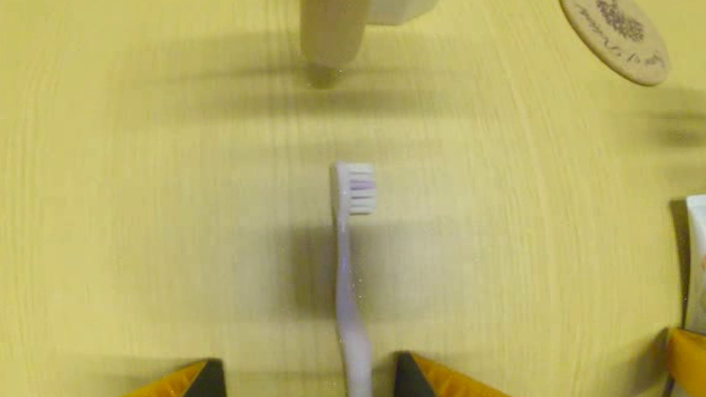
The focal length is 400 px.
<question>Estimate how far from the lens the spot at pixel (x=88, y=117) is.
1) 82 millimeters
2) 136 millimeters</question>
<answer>2</answer>
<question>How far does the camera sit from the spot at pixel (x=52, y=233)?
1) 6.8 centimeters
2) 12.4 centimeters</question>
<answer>2</answer>
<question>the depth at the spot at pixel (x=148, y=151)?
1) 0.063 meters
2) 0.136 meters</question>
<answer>2</answer>
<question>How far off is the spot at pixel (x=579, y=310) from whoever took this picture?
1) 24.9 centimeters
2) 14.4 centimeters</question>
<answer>2</answer>
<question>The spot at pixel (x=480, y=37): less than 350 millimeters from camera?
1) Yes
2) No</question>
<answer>1</answer>
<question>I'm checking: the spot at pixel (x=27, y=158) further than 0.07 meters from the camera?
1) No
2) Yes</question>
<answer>2</answer>
